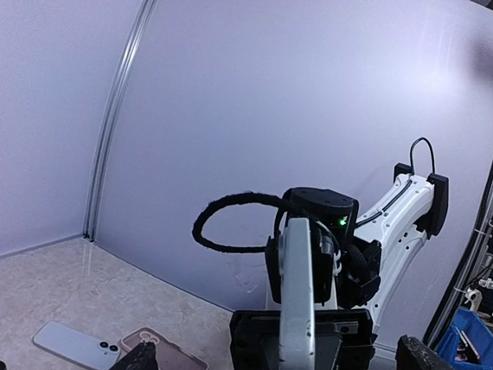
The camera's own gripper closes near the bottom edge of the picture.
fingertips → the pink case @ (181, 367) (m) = 0.436
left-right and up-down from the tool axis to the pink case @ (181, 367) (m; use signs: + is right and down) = [-0.152, 0.344]
